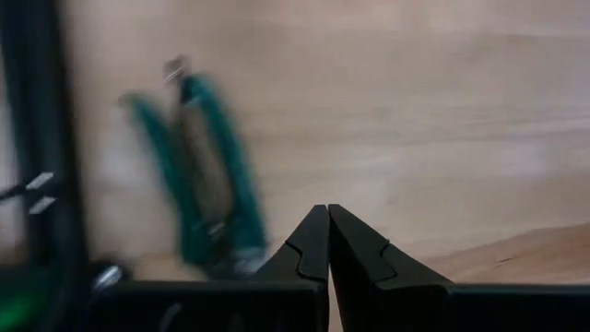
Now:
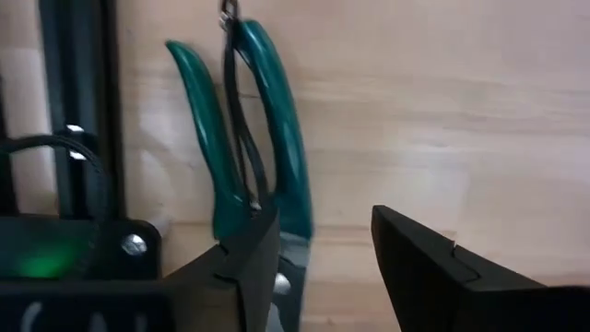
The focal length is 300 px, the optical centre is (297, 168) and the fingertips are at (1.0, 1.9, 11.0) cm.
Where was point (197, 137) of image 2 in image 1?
[156, 178]
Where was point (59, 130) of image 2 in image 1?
[26, 181]
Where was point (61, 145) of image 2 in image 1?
[29, 194]
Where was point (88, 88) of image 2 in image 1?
[52, 142]
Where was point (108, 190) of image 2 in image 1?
[75, 232]
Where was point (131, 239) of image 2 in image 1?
[101, 278]
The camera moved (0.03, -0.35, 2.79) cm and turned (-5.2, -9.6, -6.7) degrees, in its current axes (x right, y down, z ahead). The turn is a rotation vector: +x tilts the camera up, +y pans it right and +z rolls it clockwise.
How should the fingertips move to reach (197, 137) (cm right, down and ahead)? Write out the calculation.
Match in image 1: (156, 178)
Lens distortion: small
Without the rotation = (156, 178) rotated by (5.2, 9.6, 6.7) degrees = (214, 138)
Disparity in x = 214 - 197 = 17 px
Pixels from centre = 214 - 297 = -83 px
Depth = (focal length * move right - pixels from centre * move ahead) / disparity = (300 * 0.03 - (-83) * 2.79) / 17 = (9 - (-231.57)) / 17 = 240.57 / 17 = 14.2 cm
Right of the camera = (x - centre x) * depth / focal length = (197 - 297) * 14.2 / 300 = -4.7 cm
Down from the camera = (y - centre y) * depth / focal length = (137 - 168) * 14.2 / 300 = -1.5 cm
From the fingertips = (right, down, depth) - fingertips = (-4.7, -1.5, 14.2) - (1.0, 1.9, 11.0) = (-5.7, -3.4, 3.2) cm
If I closed now, would that point be between the fingertips? no
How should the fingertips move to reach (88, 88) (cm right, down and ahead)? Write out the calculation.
Match in image 1: (52, 142)
Lens distortion: small
Without the rotation = (52, 142) rotated by (5.2, 9.6, 6.7) degrees = (129, 96)
Disparity in x = 129 - 88 = 41 px
Pixels from centre = 129 - 297 = -168 px
Depth = (focal length * move right - pixels from centre * move ahead) / disparity = (300 * 0.03 - (-168) * 2.79) / 41 = (9 - (-468.72)) / 41 = 477.72 / 41 = 11.7 cm
Right of the camera = (x - centre x) * depth / focal length = (88 - 297) * 11.7 / 300 = -8.2 cm
Down from the camera = (y - centre y) * depth / focal length = (88 - 168) * 11.7 / 300 = -3.1 cm
From the fingertips = (right, down, depth) - fingertips = (-8.2, -3.1, 11.7) - (1.0, 1.9, 11.0) = (-9.2, -5.0, 0.7) cm
If I closed now, would that point be between the fingertips? no
